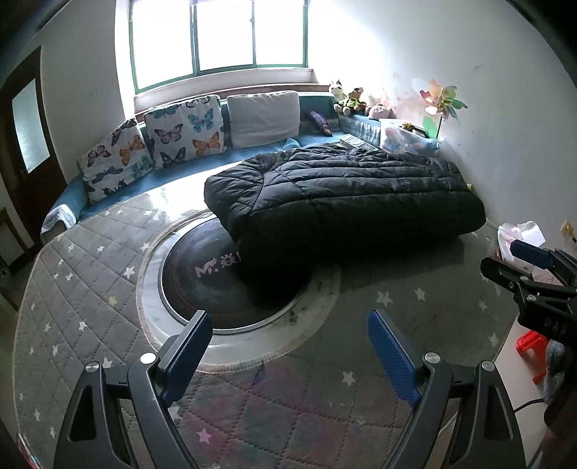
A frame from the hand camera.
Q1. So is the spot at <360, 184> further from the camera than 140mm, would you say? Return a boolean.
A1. True

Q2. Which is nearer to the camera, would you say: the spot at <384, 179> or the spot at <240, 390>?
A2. The spot at <240, 390>.

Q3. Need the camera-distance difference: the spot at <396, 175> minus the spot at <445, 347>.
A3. ~154mm.

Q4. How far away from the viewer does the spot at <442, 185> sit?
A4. ~334mm.

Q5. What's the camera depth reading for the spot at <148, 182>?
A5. ~1431mm.

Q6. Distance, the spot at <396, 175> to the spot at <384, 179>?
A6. ~39mm.

